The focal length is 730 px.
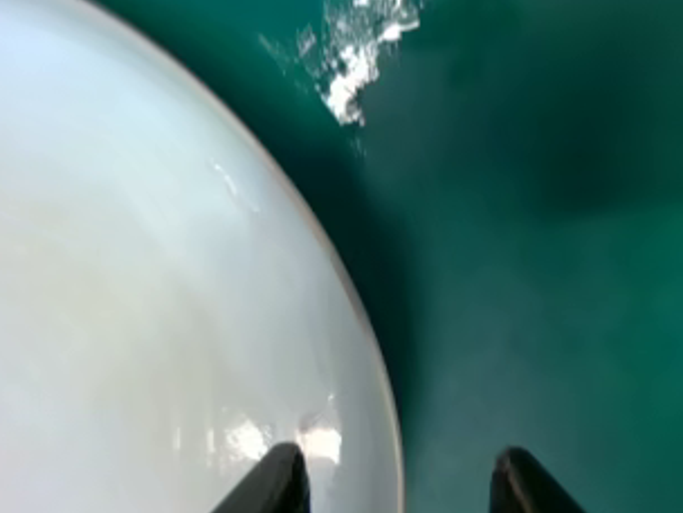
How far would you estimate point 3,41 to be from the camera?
136 millimetres

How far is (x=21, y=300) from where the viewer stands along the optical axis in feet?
0.503

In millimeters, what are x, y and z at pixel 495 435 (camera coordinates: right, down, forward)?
(31, 35, 145)

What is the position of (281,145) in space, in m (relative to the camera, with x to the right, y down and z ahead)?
(-0.011, -0.021, 0.135)

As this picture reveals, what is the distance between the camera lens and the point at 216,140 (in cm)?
13.4

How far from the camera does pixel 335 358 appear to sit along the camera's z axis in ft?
0.468

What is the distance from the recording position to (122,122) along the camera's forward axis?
136 millimetres

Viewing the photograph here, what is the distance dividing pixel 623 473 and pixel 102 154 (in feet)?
0.387

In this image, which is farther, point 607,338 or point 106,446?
point 106,446

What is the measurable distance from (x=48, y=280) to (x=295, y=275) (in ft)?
0.168

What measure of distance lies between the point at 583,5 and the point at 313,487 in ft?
0.347

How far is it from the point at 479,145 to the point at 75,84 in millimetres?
75

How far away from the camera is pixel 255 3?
0.420 feet

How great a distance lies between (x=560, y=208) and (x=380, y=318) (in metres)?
0.040

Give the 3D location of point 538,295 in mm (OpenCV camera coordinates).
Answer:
(37, 7, 134)

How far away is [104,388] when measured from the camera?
0.156 metres

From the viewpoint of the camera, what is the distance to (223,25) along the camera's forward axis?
13.0cm

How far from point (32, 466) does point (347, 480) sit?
70mm

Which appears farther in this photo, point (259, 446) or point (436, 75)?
point (259, 446)

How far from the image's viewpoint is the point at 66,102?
0.451 ft

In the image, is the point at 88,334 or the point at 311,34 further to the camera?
the point at 88,334
